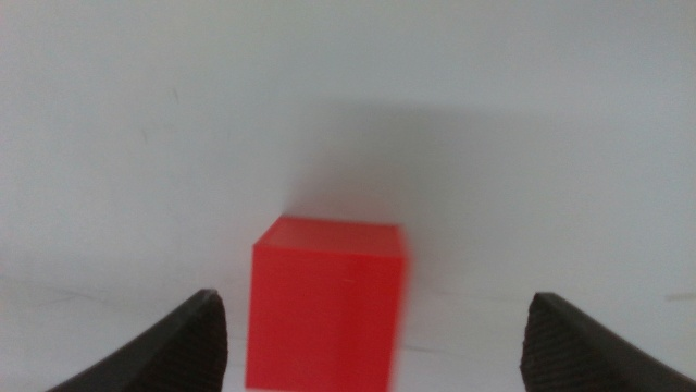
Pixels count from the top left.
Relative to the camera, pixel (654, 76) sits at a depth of 7.3 in.
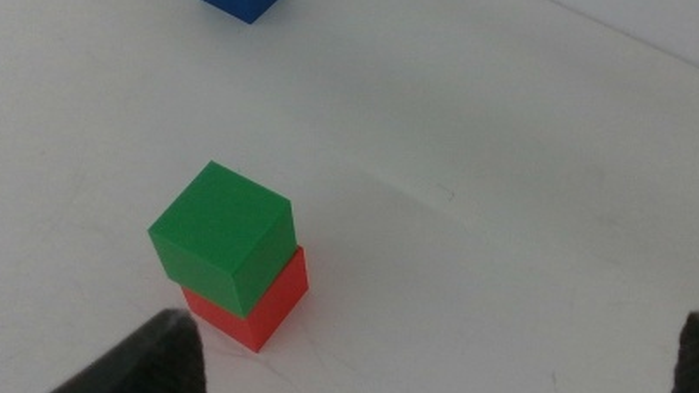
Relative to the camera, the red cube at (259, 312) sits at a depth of 17.1 in.
